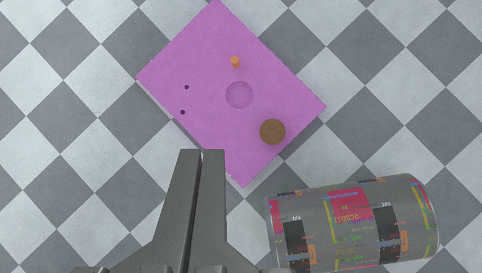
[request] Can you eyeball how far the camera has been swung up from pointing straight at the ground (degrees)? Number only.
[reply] 4
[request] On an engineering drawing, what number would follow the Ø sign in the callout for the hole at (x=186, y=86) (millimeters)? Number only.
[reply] 4
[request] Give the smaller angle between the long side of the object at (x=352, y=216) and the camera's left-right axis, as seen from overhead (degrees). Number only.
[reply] 10
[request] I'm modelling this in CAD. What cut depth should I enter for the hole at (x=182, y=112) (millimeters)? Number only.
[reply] 8
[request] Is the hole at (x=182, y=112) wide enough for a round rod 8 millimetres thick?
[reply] no
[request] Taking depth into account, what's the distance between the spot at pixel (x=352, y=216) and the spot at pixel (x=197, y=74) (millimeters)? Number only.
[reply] 176
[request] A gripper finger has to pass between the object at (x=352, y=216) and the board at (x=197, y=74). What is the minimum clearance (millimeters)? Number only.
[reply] 21
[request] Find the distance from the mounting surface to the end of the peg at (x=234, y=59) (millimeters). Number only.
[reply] 18
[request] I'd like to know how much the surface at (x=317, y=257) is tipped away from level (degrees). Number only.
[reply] 20
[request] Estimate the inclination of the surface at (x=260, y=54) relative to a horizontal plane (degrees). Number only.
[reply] 0
